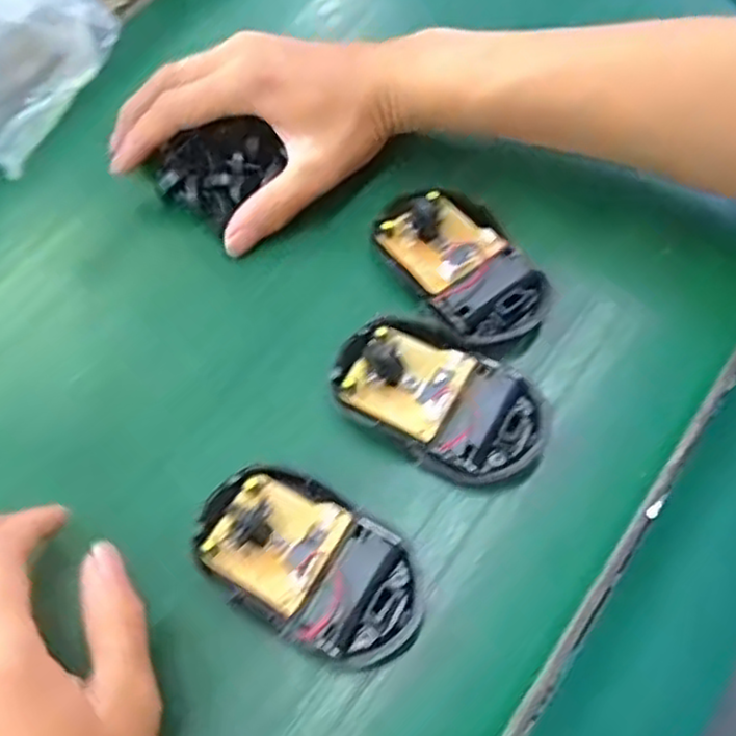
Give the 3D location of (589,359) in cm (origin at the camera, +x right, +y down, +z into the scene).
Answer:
(10.2, -0.4, 35.2)

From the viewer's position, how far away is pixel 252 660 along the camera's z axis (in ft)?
0.988

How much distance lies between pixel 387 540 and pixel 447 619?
4.2 cm

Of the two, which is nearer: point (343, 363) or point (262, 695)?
point (262, 695)

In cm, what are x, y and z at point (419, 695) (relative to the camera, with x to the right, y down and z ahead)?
(2.0, 13.0, 30.5)

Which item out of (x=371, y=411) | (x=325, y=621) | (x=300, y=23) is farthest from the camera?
(x=300, y=23)

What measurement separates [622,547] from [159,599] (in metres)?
0.192

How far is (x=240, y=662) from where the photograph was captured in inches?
11.84

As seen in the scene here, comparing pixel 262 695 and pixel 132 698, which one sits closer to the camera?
pixel 132 698

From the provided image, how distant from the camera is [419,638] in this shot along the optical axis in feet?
1.018

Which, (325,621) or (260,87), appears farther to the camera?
(260,87)

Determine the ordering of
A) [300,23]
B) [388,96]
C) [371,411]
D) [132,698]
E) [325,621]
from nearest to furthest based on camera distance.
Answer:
[132,698], [325,621], [371,411], [388,96], [300,23]

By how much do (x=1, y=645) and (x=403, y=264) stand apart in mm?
233

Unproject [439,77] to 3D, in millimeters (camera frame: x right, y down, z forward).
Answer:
(34, -140, 371)

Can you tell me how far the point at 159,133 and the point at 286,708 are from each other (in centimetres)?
27.0

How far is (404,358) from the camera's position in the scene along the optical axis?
0.348 metres

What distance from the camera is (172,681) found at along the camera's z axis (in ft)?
0.977

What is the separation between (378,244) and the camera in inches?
15.00

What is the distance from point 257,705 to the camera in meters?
0.297

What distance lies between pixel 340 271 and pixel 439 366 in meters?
0.074

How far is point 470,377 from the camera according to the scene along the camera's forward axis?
0.343 m

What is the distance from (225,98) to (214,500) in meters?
0.192

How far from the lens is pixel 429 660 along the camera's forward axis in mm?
309
